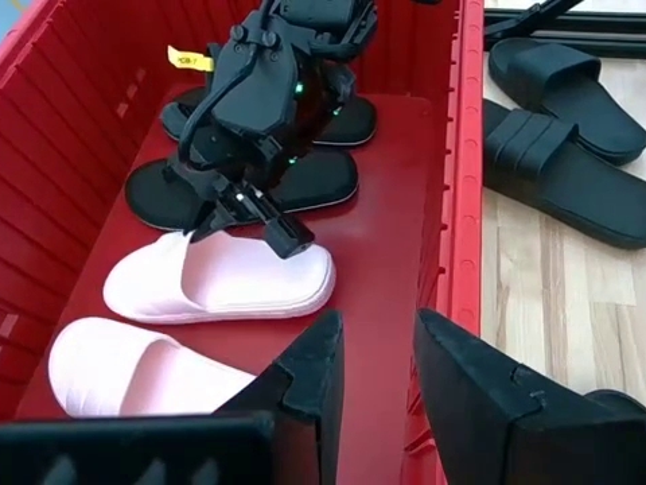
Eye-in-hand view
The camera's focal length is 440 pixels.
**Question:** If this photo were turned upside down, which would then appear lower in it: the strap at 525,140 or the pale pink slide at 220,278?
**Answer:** the strap

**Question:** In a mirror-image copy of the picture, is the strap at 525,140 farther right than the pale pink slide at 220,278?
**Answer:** no

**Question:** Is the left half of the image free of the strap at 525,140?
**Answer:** yes

